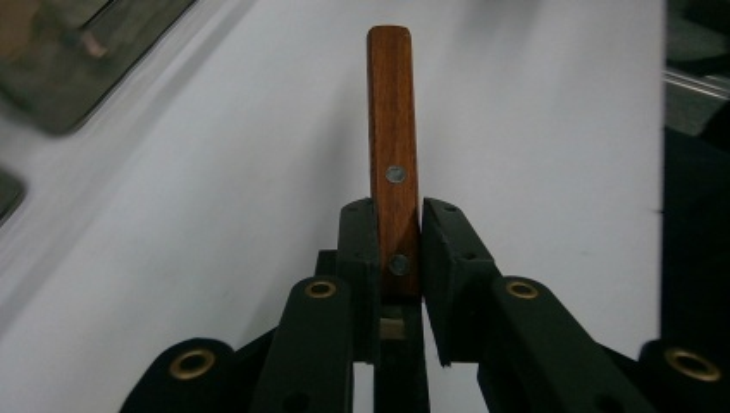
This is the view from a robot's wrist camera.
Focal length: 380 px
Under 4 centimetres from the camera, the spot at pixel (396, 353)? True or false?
false
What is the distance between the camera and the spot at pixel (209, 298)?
Close to 14.5 centimetres.
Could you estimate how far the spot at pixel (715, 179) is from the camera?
Roughly 27.7 centimetres from the viewpoint.
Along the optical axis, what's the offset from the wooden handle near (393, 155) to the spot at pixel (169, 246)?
The spot at pixel (169, 246) sits 5.4 centimetres further back.
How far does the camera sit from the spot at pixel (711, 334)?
About 22.7 centimetres.
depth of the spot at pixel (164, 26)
The camera is 20.0 centimetres from the spot at pixel (164, 26).
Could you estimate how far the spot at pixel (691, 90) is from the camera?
About 110.7 centimetres from the camera.
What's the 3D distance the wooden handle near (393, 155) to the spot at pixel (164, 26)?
17.5 centimetres
